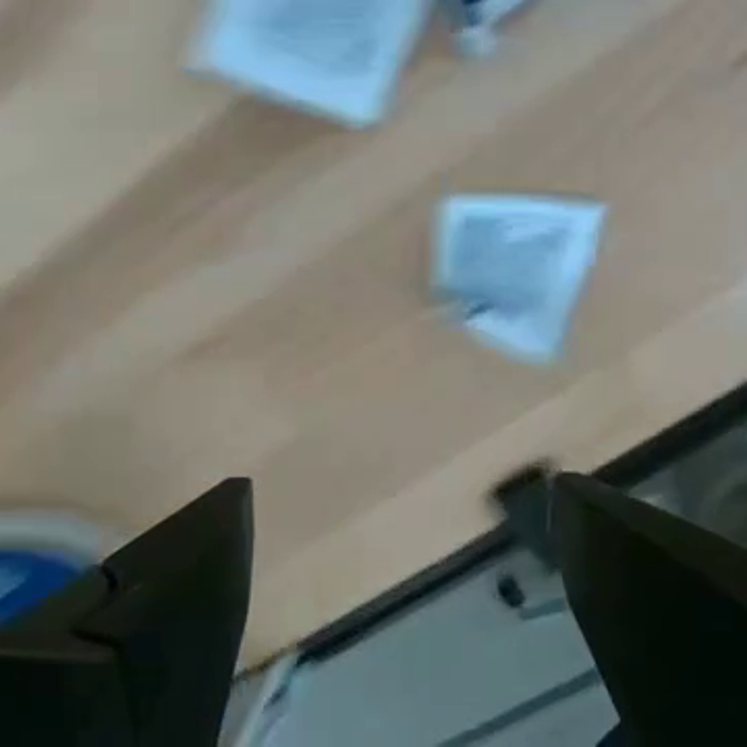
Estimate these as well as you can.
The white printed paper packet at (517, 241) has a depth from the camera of 0.197 meters.
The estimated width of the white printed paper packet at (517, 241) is 0.048 meters.
